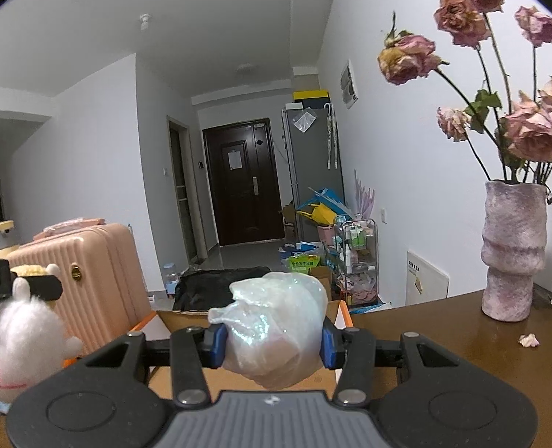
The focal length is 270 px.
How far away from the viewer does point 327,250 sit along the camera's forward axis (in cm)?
249.2

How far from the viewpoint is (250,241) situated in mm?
4701

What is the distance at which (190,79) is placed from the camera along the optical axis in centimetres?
339.4

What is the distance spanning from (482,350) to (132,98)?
3050mm

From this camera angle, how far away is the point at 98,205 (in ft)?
8.041

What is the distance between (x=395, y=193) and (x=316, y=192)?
1.203 m

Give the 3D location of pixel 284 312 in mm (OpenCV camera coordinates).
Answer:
(4, 36, 108)

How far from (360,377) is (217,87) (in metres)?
4.585

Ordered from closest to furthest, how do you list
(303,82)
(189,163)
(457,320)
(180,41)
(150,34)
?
(457,320), (150,34), (180,41), (303,82), (189,163)

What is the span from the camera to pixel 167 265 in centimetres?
270.7

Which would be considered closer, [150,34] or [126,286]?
[126,286]

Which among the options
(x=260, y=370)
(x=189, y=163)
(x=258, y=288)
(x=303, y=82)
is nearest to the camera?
(x=260, y=370)

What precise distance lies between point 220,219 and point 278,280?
462.9 centimetres

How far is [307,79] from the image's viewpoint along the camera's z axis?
3.247 m

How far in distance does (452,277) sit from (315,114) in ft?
7.552

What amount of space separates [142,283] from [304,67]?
3.583 meters

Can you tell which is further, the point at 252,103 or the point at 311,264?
the point at 252,103

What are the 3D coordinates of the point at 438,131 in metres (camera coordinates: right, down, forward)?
(0.608, -0.367, 0.859)

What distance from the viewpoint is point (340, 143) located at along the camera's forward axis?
104.80 inches

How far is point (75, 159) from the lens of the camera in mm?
2380

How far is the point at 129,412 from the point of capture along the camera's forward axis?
0.134 feet

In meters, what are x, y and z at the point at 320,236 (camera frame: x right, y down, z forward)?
(0.440, 0.122, 2.674)

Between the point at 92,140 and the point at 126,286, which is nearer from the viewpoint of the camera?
the point at 126,286
